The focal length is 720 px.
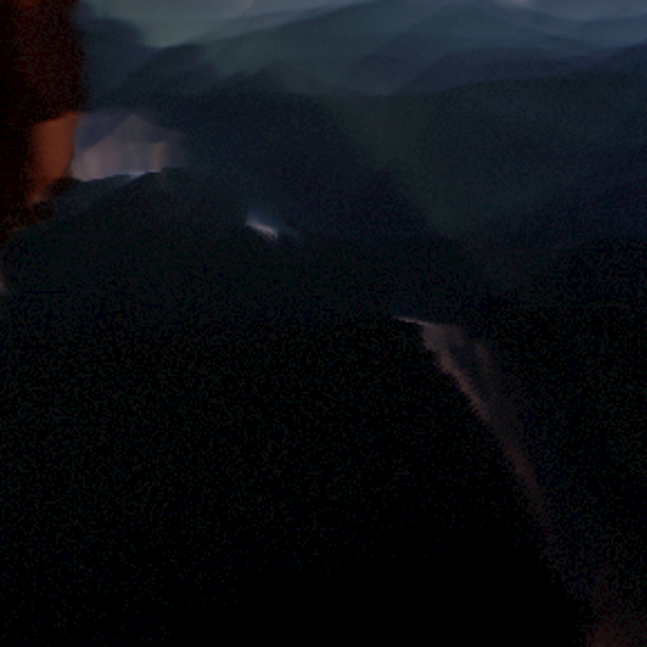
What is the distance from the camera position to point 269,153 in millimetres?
14239

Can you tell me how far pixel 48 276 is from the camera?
11.7m

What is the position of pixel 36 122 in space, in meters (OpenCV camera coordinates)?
(-5.94, -4.04, 15.26)

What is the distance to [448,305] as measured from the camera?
1100 cm

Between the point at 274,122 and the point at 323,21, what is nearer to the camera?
the point at 274,122

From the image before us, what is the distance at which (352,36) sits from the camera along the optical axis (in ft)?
58.3

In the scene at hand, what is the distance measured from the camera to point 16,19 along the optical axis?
18886mm

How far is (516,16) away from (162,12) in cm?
869

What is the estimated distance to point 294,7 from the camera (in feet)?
62.6

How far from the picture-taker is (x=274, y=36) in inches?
703

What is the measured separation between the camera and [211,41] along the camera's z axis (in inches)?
700

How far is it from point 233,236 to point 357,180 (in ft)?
8.75

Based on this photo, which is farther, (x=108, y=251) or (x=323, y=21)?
(x=323, y=21)

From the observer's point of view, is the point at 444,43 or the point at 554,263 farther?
the point at 444,43

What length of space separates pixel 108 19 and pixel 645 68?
12.7 meters

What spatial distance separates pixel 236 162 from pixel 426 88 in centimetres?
465

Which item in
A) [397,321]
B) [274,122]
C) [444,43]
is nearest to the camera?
[397,321]

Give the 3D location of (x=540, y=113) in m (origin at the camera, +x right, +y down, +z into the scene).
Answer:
(4.29, -4.06, 15.08)

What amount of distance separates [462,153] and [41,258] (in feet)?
25.8

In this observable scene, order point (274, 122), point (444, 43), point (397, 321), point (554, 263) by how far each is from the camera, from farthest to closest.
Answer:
point (444, 43) → point (274, 122) → point (554, 263) → point (397, 321)

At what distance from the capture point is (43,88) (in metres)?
16.3

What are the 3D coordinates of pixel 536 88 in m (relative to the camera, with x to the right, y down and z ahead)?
(4.38, -4.74, 15.79)

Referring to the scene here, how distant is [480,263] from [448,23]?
8.84m
